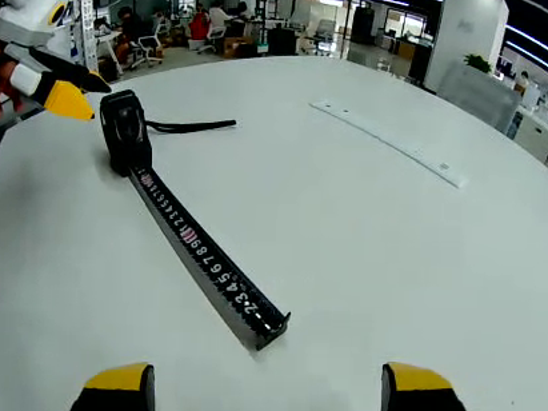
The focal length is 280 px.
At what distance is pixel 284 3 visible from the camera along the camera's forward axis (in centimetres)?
489.4

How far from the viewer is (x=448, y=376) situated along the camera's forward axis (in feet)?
0.456

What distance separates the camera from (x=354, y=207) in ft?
0.879

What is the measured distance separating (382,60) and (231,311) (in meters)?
5.887

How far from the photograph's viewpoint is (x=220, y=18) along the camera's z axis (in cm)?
408.1

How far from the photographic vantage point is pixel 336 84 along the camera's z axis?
63.6 centimetres

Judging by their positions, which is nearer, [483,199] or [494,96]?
[483,199]

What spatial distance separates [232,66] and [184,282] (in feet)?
2.296

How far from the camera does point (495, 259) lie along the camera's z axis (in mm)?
229

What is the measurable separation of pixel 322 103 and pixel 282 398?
0.482 meters

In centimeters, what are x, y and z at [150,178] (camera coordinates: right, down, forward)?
(-12.5, -3.0, 26.6)

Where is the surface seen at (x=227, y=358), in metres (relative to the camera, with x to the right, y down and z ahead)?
(-0.028, 0.090, 0.148)

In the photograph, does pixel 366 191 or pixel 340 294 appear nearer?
pixel 340 294

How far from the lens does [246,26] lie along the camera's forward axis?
13.934 feet

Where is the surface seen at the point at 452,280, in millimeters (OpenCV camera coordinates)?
(158, 62, 206)

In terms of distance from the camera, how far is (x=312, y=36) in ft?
16.337

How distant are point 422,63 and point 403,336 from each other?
5.726 metres

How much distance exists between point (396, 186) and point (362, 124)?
17.3cm

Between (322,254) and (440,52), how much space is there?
540.6 centimetres

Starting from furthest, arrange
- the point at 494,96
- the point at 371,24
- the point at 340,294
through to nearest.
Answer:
the point at 371,24 → the point at 494,96 → the point at 340,294

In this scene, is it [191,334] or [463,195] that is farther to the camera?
[463,195]

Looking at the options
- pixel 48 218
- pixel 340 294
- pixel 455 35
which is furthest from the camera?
pixel 455 35

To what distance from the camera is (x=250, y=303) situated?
16.3 cm
